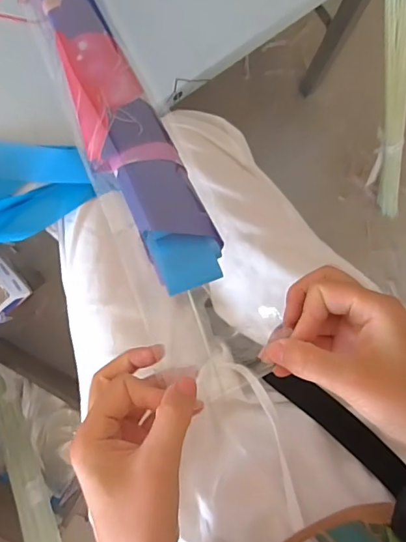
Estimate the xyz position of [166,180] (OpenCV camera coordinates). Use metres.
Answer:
(-0.027, -0.068, 0.346)

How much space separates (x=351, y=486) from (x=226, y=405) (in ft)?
0.43

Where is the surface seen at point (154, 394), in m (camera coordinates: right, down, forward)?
(-0.029, 0.076, 0.276)

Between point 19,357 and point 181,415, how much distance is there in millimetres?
781

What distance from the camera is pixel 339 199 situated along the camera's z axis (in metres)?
1.00

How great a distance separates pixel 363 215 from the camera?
993mm

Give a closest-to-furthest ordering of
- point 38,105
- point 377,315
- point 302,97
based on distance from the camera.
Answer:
point 377,315 < point 38,105 < point 302,97

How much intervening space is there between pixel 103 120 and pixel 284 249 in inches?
7.74

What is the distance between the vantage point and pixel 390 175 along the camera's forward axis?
88.4 centimetres

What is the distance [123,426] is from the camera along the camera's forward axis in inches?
11.41

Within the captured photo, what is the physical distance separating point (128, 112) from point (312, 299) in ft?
0.69

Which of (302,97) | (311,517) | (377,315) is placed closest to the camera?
(377,315)

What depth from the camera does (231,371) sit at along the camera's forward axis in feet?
1.39

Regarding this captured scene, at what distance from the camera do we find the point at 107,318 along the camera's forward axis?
449mm

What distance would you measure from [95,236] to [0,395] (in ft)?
1.71

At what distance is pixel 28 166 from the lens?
1.698 ft

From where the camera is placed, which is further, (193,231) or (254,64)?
(254,64)

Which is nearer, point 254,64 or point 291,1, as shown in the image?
point 291,1

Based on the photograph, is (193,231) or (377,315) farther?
(193,231)

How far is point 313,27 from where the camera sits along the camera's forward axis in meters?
1.03

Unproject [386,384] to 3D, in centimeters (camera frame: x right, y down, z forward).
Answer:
(10.2, 6.4, 24.7)

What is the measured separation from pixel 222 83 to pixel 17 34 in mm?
587

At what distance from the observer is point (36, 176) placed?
0.52 meters
